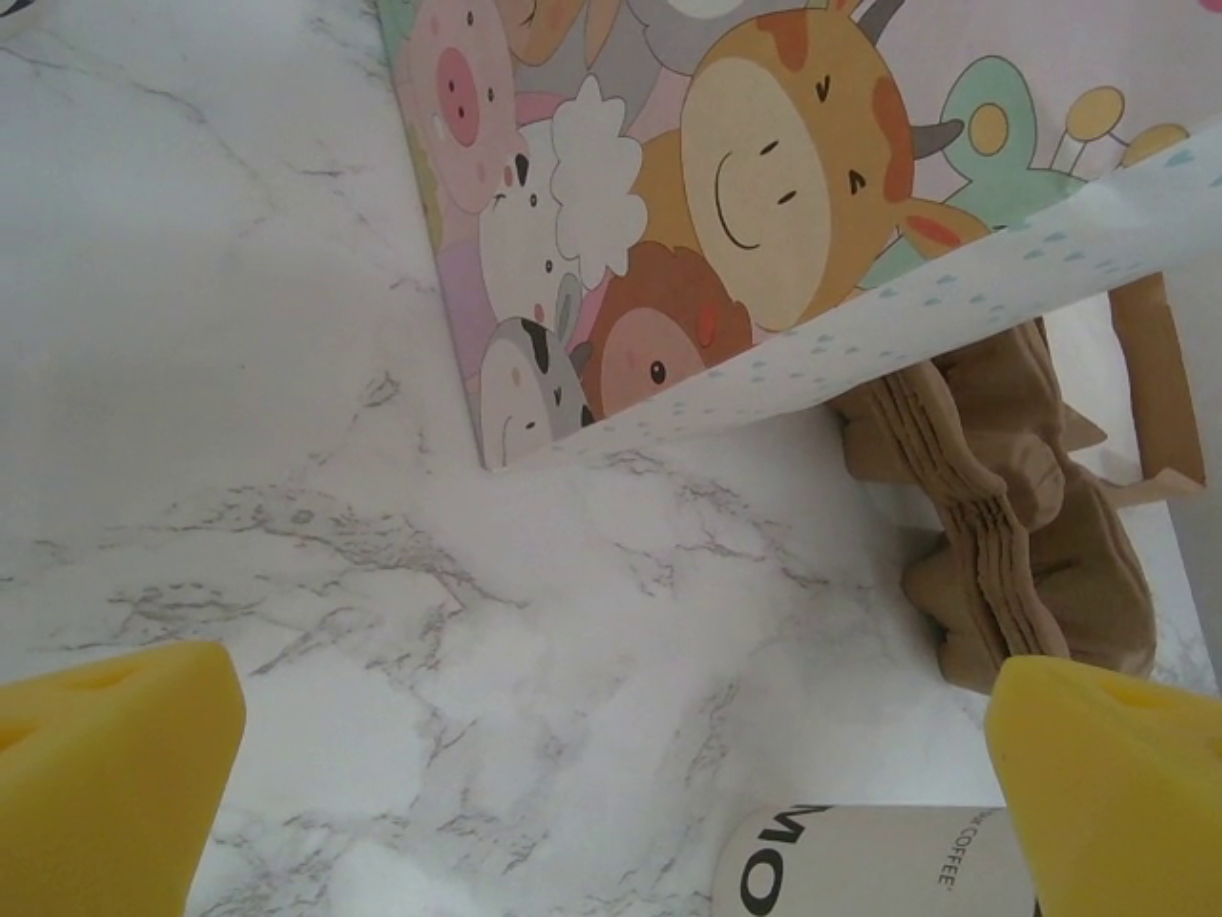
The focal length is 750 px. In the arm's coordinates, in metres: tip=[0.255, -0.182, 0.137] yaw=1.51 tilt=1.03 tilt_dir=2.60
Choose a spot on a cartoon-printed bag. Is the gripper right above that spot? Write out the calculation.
Cartoon-printed bag: pixel (711, 214)
Spot straight below the gripper: (317, 700)
Offset right in the picture ≈ 0.031 m
Offset up in the picture ≈ 0.094 m
Picture right, in the arm's axes = (cos(yaw), sin(yaw)) = (cos(1.51), sin(1.51)) = (0.061, 0.998)
Picture up, in the arm's axes = (-sin(yaw), cos(yaw)) = (-0.998, 0.061)
Move = offset right · picture right + offset up · picture up = 0.031 · (0.061, 0.998) + 0.094 · (-0.998, 0.061) = (-0.092, 0.037) m
Target = tip + move = (0.255, -0.182) + (-0.092, 0.037) = (0.163, -0.145) m
Distance to move = √((-0.092)² + 0.037²) = 0.099 m
Lined up (within 0.02 m)? 0.099 ≥ 0.02, so no
